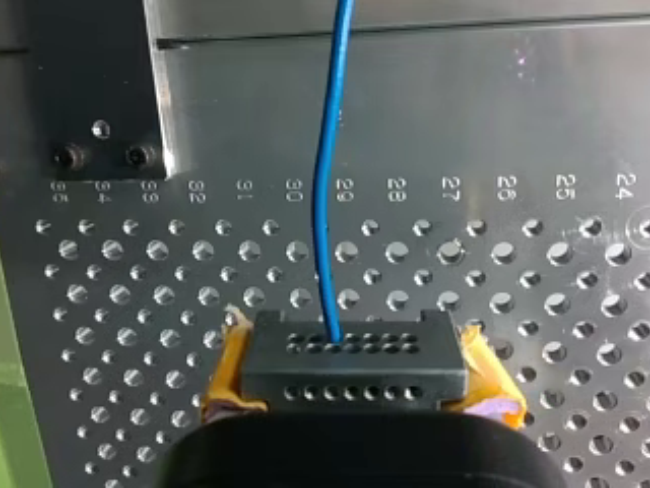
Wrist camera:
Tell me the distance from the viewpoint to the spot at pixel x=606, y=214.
22 centimeters.
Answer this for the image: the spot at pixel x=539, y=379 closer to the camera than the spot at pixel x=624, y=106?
No.
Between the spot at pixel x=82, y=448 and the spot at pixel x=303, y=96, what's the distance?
20 centimeters.
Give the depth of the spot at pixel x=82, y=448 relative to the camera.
29 centimeters.
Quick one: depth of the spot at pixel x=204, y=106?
24 centimeters.
